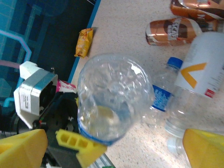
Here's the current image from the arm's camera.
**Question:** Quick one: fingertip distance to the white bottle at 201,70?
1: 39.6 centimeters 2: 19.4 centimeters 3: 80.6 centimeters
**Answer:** 2

